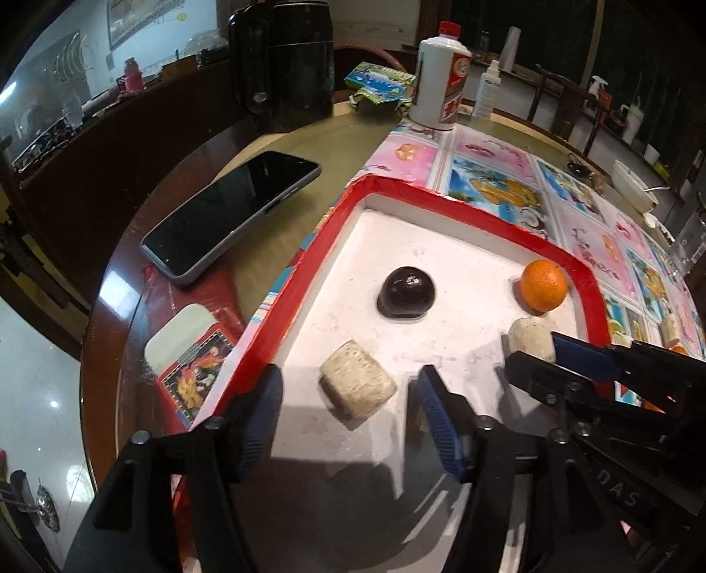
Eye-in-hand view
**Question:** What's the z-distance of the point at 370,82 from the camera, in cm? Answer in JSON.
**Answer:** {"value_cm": 50.0}

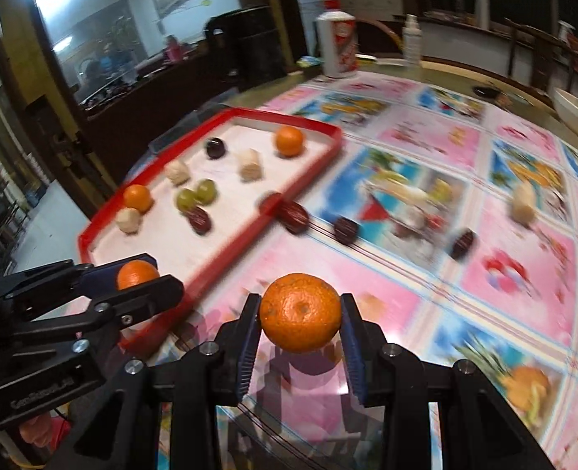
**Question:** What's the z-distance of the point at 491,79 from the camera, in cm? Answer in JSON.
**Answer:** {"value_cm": 48.6}

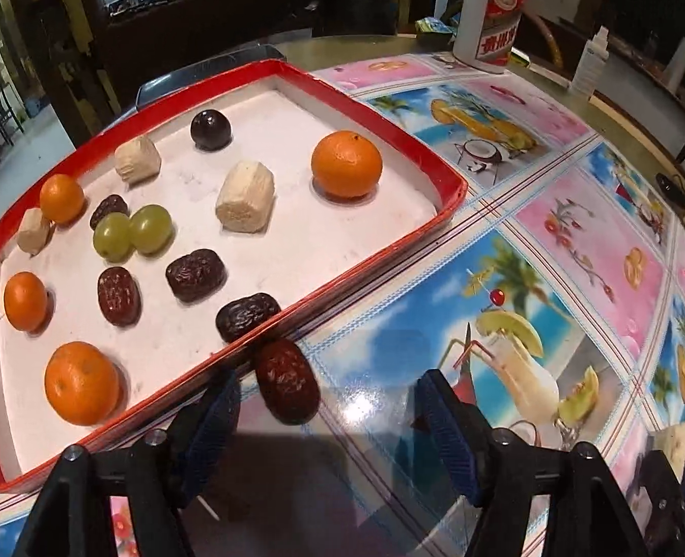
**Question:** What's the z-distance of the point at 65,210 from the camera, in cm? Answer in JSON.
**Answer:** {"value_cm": 14.5}

